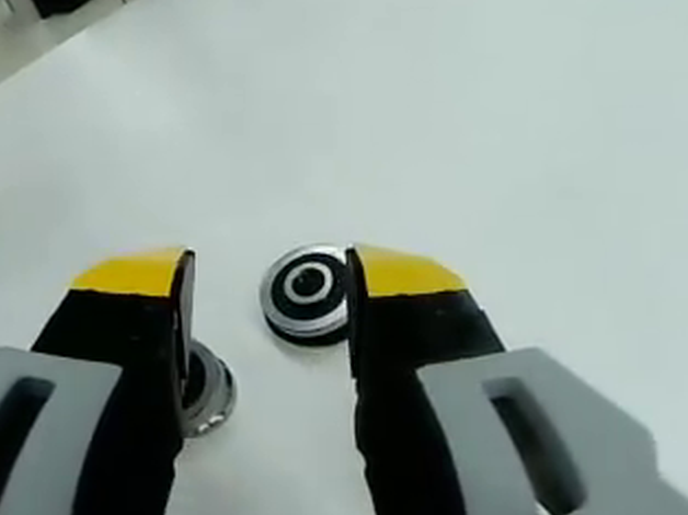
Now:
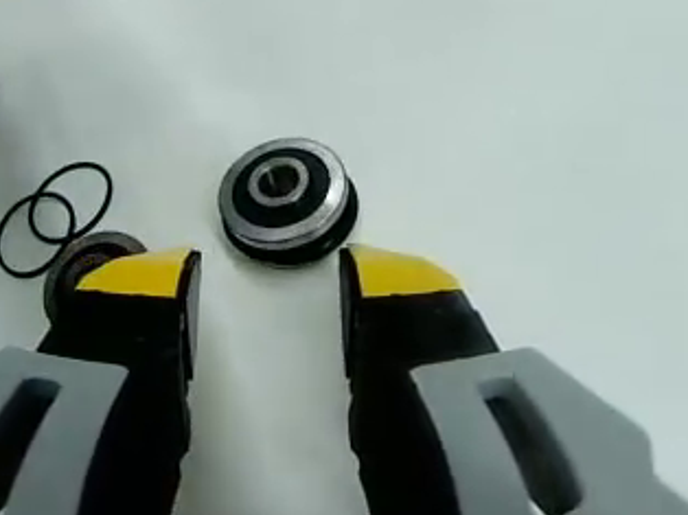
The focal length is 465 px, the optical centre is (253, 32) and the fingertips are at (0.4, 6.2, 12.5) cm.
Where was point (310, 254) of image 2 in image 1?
[338, 336]
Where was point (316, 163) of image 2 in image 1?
[337, 263]
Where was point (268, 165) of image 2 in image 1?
[298, 269]
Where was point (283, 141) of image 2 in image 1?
[309, 247]
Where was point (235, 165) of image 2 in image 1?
[271, 270]
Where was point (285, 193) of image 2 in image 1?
[315, 292]
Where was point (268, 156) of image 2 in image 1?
[298, 262]
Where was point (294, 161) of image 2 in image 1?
[319, 264]
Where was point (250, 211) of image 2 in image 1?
[287, 307]
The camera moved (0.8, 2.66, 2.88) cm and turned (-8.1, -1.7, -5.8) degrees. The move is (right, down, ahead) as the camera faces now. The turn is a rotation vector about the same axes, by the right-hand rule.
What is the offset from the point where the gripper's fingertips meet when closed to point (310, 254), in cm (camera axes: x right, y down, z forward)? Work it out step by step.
Same point in image 1: (338, 336)
Lens distortion: too large to triangulate
Depth by eye ≈ 12.6 cm
Right of the camera ≈ 1.7 cm
Down from the camera ≈ 6.6 cm
From the fingertips = (right, down, depth) - fingertips = (1.7, 6.6, 12.6) - (0.4, 6.2, 12.5) = (1.3, 0.4, 0.1) cm
Between the fingers? yes
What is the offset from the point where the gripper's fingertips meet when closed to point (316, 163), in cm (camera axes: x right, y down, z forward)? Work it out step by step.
Same point in image 1: (337, 263)
Lens distortion: too large to triangulate
Depth by eye ≈ 14.2 cm
Right of the camera = (x - centre x) · depth / focal length = (316 - 253) · 14.2 / 465 = 1.9 cm
Down from the camera = (y - centre y) · depth / focal length = (163 - 32) · 14.2 / 465 = 4.0 cm
From the fingertips = (right, down, depth) - fingertips = (1.9, 4.0, 14.2) - (0.4, 6.2, 12.5) = (1.5, -2.2, 1.7) cm
Between the fingers? no
